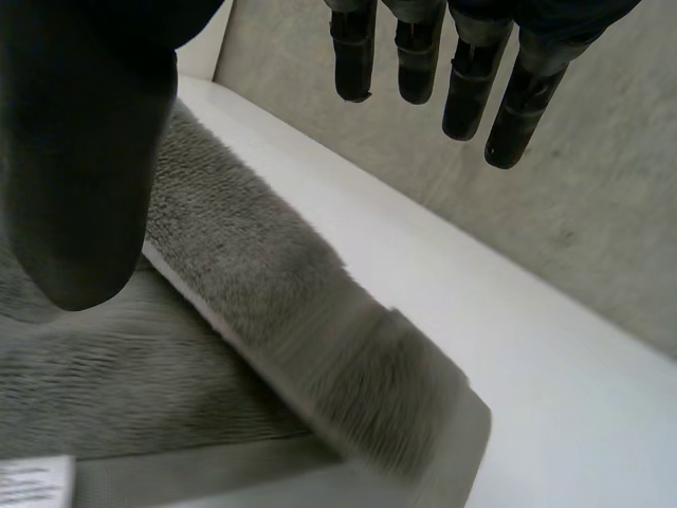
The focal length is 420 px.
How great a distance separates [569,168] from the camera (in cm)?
58.6

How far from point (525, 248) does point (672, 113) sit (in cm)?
24.4

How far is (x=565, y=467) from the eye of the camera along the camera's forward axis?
0.299 metres

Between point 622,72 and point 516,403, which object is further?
point 622,72

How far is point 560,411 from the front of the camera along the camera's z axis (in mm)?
354

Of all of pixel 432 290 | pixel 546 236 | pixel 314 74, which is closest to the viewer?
pixel 432 290

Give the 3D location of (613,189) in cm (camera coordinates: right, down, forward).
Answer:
(37.8, -8.2, 56.2)

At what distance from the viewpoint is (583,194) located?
0.581 meters

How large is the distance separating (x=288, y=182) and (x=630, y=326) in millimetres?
512

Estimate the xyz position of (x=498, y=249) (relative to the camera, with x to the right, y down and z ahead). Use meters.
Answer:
(0.258, -0.002, 0.656)

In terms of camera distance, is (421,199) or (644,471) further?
(421,199)

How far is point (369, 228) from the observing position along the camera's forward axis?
52.8 cm

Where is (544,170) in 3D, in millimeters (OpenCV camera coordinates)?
(306, -116, 605)

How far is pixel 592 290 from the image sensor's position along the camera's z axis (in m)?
0.593

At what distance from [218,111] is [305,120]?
0.183 m

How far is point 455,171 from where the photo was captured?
0.677 meters

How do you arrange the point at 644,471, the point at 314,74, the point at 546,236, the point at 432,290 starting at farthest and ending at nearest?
the point at 314,74 → the point at 546,236 → the point at 432,290 → the point at 644,471

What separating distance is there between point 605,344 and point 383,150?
448mm

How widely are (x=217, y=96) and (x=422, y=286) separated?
594 millimetres

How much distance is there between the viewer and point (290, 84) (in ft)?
2.724

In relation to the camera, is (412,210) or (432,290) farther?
(412,210)

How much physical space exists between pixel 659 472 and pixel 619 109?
0.435m

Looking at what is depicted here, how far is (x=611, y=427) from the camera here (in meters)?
0.365
